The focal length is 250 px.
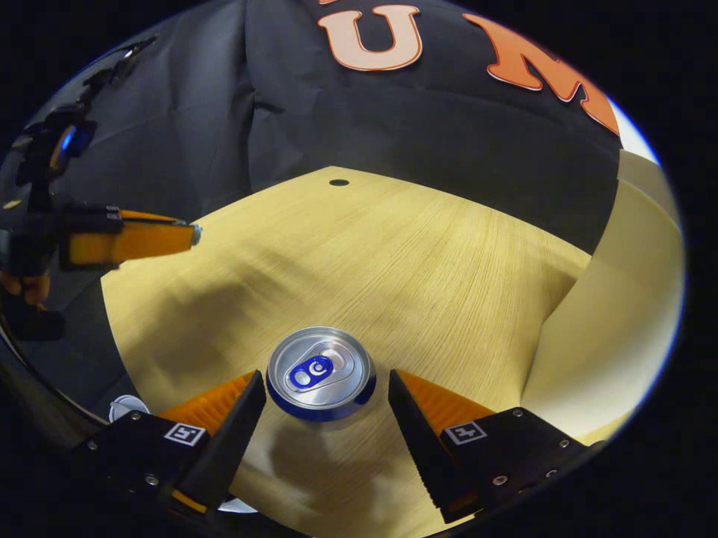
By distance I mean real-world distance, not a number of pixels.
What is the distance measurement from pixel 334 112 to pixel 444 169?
36.1 cm

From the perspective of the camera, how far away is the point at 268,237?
40.2cm

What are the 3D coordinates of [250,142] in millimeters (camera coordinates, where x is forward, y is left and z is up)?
(598, 322, 462)

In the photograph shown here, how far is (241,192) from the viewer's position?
67.3cm

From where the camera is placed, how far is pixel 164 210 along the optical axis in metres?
0.570

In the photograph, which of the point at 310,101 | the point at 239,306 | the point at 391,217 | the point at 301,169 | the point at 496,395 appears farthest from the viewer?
the point at 301,169

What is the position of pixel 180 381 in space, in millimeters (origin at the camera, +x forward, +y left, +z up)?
(184, 196, -146)

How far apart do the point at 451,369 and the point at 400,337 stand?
0.072 metres

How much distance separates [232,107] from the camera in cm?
47.5

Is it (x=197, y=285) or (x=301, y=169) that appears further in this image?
(x=301, y=169)

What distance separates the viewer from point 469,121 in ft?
1.246

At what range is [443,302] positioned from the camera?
0.297 metres

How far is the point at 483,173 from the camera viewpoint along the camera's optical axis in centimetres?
46.5

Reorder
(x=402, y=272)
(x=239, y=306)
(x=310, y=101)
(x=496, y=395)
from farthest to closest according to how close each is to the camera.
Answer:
1. (x=310, y=101)
2. (x=402, y=272)
3. (x=239, y=306)
4. (x=496, y=395)

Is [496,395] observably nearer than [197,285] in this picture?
Yes

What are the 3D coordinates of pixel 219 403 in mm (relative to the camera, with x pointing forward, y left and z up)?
(88, 69, -79)

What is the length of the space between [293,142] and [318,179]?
0.576 ft

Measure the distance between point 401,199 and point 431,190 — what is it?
0.123 meters

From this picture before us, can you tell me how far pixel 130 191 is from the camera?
0.463 metres

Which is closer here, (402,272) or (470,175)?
(402,272)

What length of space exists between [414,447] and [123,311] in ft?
1.474

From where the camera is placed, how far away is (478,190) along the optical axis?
509mm

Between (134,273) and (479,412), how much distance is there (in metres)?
0.561
